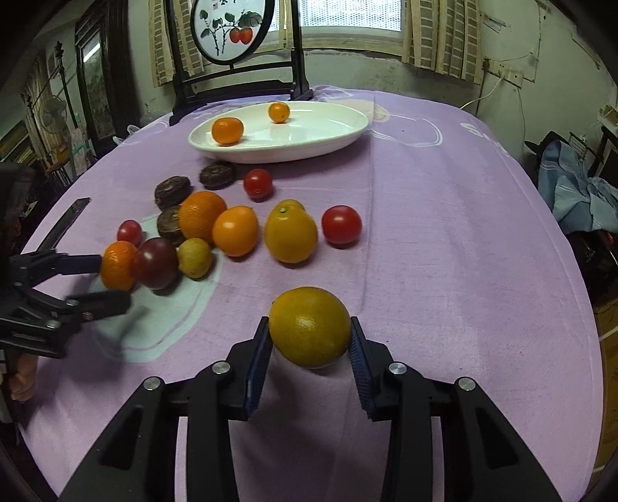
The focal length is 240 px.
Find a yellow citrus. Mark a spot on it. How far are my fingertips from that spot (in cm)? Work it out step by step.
Where the fingertips would meet: pixel (312, 328), depth: about 12.9 cm
Yellow citrus: pixel (310, 327), depth: about 9.4 cm
Forward = object depth - fingertip depth = 9.4 - 12.9 = -3.5 cm
Right of the fingertips: about -0.1 cm
Down from the fingertips: about -1.0 cm
Straight-line distance = sqrt(forward^2 + right^2 + down^2) = sqrt((-3.5)^2 + (-0.1)^2 + (-1.0)^2) = 3.6 cm
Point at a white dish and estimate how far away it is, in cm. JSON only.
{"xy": [348, 133], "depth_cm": 23.0}
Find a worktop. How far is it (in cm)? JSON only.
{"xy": [444, 232], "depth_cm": 18.2}
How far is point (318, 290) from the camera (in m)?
0.109
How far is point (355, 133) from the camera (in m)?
0.237
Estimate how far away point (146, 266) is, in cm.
13.9
